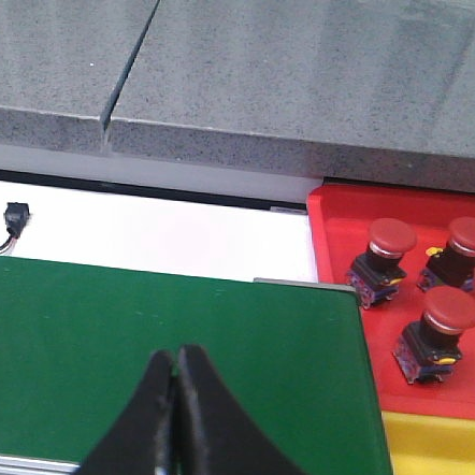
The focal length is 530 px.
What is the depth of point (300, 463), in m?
0.296
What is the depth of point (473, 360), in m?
0.432
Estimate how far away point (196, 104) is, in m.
0.529
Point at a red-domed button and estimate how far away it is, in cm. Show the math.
Pixel: (393, 236)
Edge pixels: (370, 236), (415, 236)
Apparent size = 415 − 370 = 45 px
Physical size ≈ 3.5 cm
Distance from the camera = focal length × physical size ÷ apparent size = 530 × 3.5 ÷ 45 = 41.2 cm
